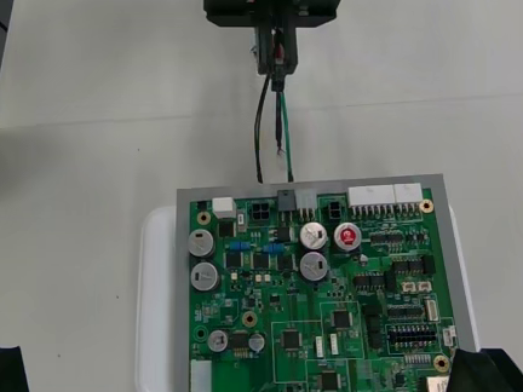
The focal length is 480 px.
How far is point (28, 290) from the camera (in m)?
0.482
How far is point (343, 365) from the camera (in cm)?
29.6
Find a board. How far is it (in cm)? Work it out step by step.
Location: (355, 301)
Edges: (189, 306), (449, 298)
Size in the image = sqrt((449 - 189)**2 + (306 - 298)**2) = 260 px
Actual size ~ 16.9 cm
Distance = focal length * actual size / size in the image = 480 * 16.9 / 260 = 31.2 cm
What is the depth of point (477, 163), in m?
0.486
